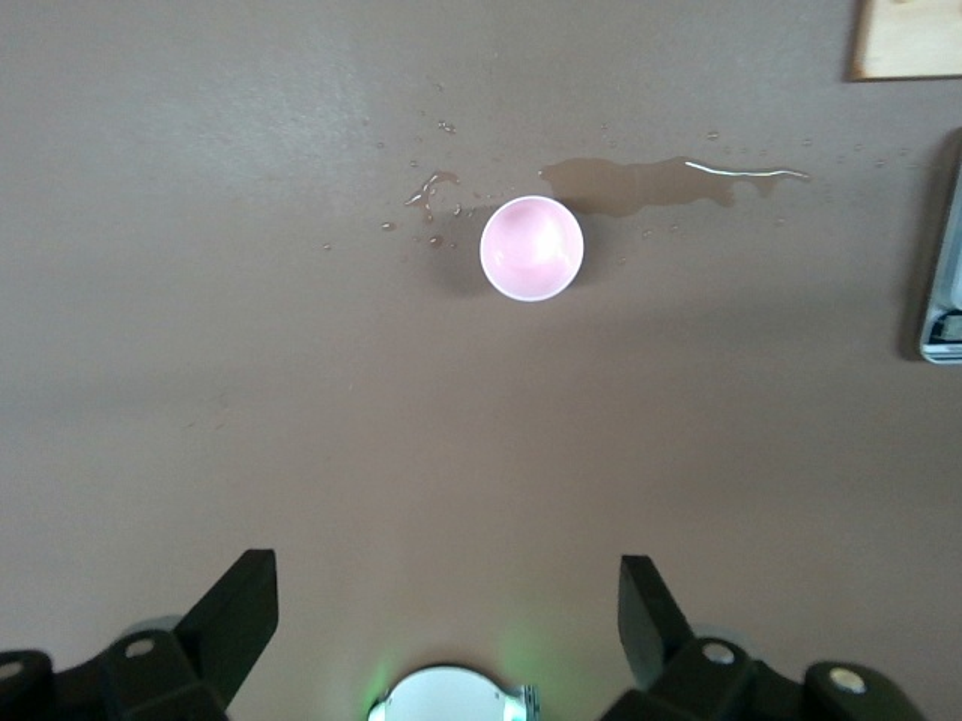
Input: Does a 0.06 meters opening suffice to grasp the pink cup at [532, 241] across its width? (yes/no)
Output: no
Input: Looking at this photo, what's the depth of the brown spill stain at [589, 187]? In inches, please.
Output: 19.5 inches
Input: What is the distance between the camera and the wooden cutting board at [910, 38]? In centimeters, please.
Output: 44.2 centimeters
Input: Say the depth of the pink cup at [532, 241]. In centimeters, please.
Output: 49.5 centimeters
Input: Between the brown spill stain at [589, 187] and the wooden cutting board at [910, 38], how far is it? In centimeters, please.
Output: 26.0 centimeters
